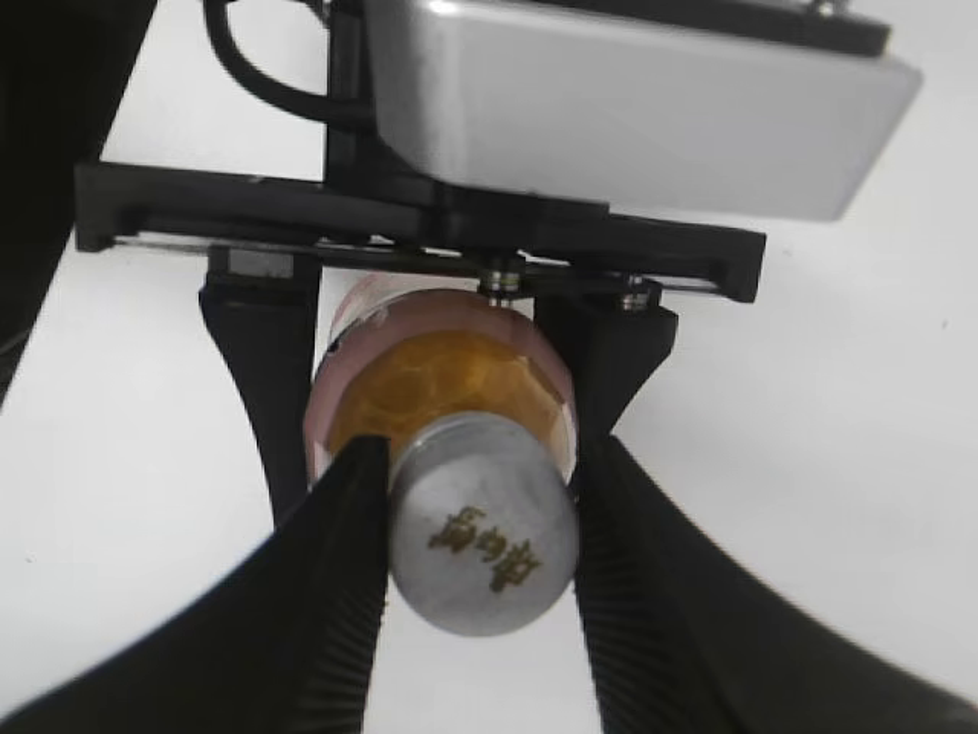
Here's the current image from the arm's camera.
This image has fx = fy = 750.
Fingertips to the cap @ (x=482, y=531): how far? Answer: ~11 mm.
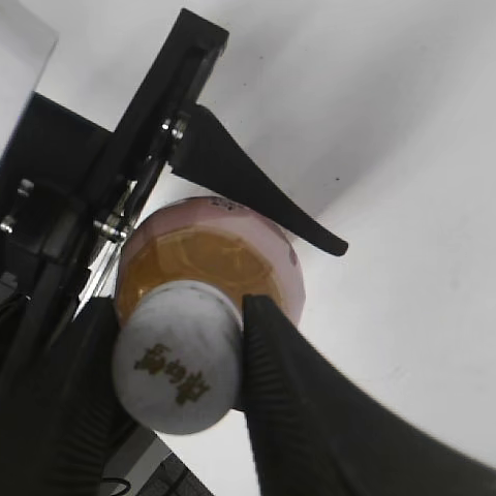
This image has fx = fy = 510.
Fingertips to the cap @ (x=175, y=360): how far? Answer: ~11 mm.
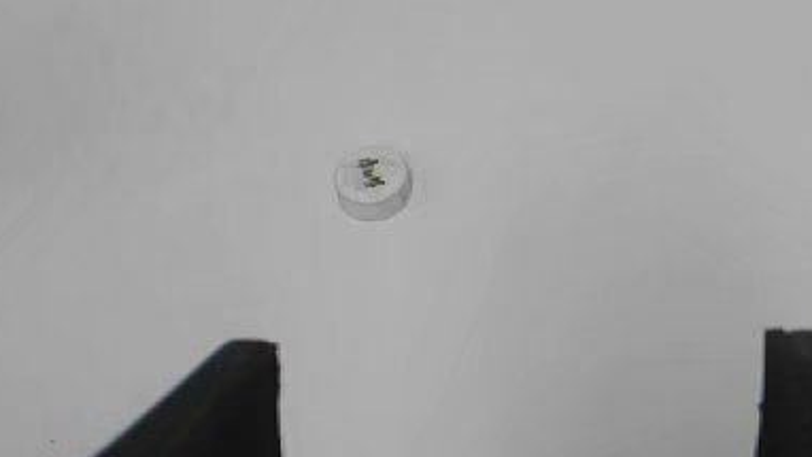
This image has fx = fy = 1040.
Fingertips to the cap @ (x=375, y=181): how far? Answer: ~297 mm.
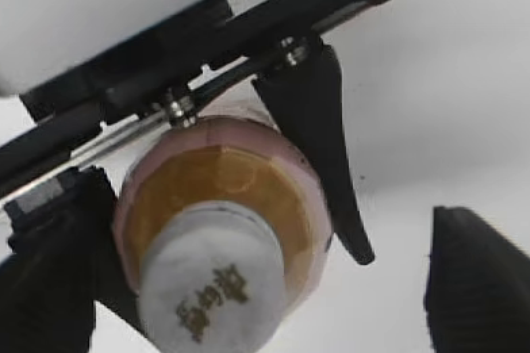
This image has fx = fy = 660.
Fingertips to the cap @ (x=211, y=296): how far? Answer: ~21 mm.
